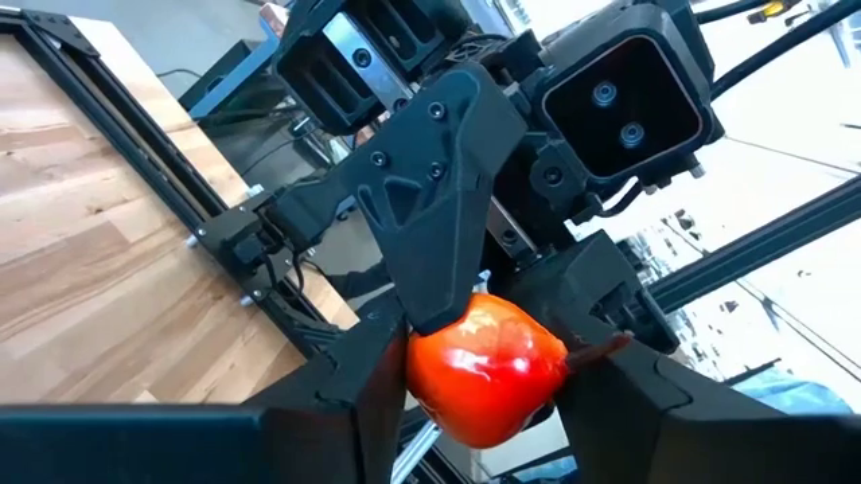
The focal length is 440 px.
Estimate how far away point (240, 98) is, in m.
1.787
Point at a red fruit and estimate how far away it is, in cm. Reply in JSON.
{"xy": [484, 366], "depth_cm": 8.3}
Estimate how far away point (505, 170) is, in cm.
15.8
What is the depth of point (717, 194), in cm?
386.7
